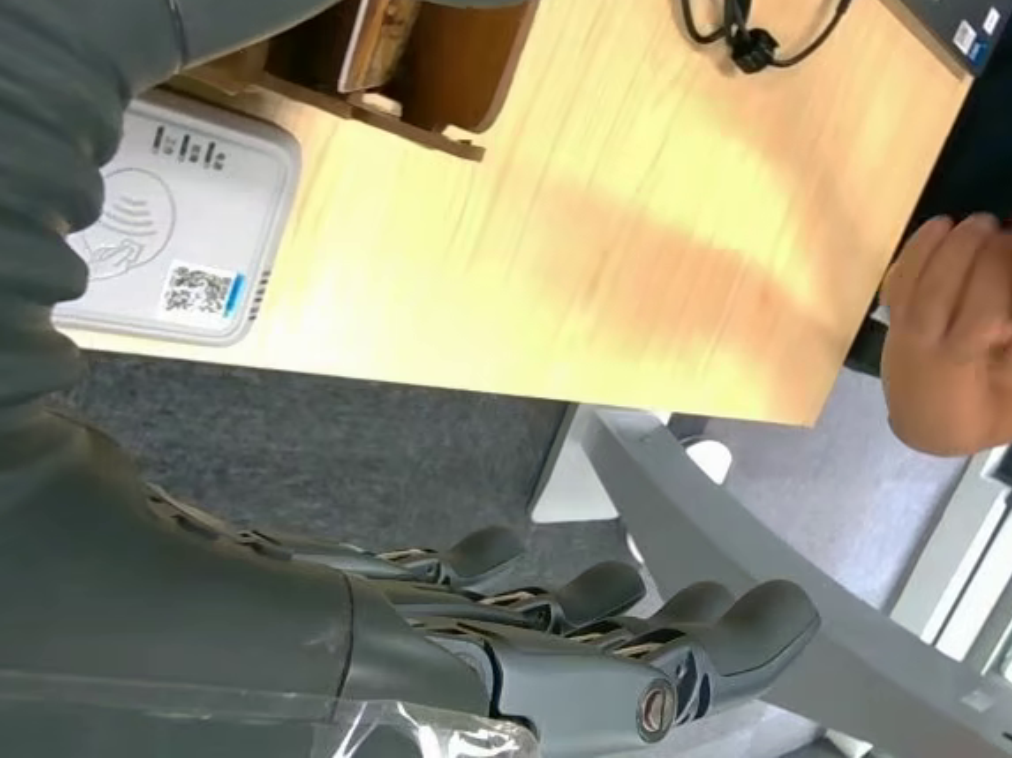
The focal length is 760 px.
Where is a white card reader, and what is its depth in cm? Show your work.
Pixel: (182, 219)
Endpoints: (146, 335), (215, 109)
Span in pixels = √((215 − 146)² + (335 − 109)²) = 236 px
Real span ≈ 8.5 cm
Distance = focal length × real span / span in pixels = 760 × 8.5 / 236 = 27.4 cm
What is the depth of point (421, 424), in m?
1.448
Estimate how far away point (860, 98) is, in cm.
52.3
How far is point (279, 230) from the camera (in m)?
0.289
